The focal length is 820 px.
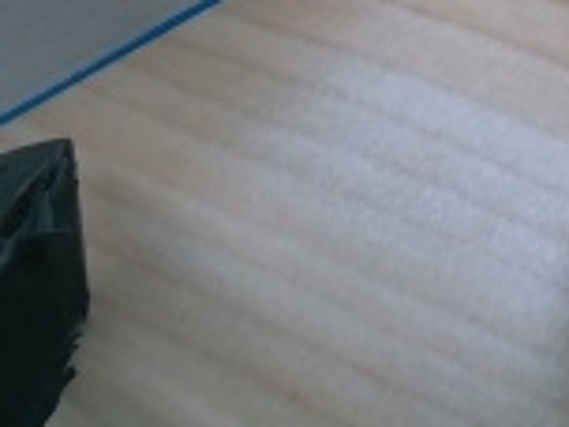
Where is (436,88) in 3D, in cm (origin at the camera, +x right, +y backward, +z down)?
(2.2, -11.8, -1.9)

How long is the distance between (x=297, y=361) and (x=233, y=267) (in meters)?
0.01

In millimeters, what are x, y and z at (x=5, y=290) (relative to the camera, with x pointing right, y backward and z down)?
(-23, -71, 6)

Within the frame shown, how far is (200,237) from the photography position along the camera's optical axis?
4.35 inches

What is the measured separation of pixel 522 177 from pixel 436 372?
30mm

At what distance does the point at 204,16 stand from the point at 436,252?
0.166 feet

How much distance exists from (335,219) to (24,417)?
0.162ft

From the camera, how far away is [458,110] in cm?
11.7

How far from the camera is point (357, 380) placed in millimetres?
103

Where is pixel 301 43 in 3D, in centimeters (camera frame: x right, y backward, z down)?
(0.3, -12.2, -2.6)

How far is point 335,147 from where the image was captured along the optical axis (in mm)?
115

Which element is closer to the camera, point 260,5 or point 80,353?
point 80,353

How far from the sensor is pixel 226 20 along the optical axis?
124 mm

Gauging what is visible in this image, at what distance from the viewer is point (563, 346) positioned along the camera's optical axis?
0.340 ft

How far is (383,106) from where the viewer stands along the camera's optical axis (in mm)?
117

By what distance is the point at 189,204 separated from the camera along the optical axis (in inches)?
4.42

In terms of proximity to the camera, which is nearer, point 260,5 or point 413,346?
point 413,346

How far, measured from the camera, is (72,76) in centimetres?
12.0

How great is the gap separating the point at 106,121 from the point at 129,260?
2.1 centimetres

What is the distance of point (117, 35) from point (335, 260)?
0.05 metres
